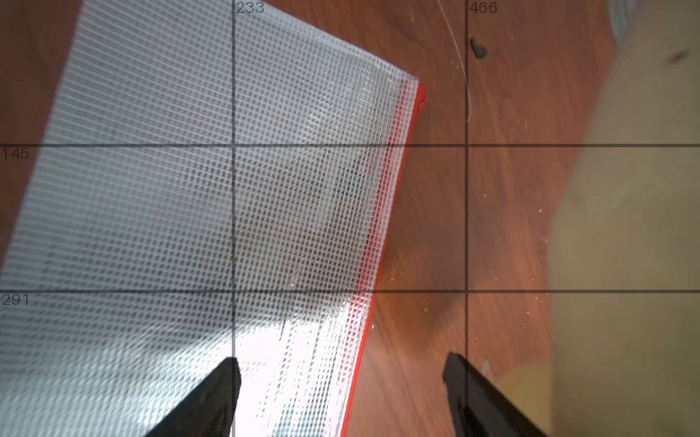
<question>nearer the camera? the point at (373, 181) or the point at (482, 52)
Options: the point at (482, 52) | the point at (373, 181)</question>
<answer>the point at (373, 181)</answer>
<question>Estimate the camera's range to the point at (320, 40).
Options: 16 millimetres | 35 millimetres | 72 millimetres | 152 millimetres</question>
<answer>152 millimetres</answer>
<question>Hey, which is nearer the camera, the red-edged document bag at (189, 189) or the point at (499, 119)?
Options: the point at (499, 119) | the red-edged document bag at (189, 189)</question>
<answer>the red-edged document bag at (189, 189)</answer>
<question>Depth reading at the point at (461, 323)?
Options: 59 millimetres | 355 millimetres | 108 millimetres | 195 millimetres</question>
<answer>195 millimetres</answer>
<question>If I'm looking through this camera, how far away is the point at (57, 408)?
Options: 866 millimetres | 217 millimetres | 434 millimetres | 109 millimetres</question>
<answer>109 millimetres</answer>
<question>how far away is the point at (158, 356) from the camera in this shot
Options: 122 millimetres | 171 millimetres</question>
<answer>122 millimetres</answer>
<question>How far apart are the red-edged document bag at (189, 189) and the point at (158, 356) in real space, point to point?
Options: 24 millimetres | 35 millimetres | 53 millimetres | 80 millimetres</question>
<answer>80 millimetres</answer>
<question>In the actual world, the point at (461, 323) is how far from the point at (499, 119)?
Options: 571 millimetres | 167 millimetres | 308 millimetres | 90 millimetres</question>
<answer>167 millimetres</answer>
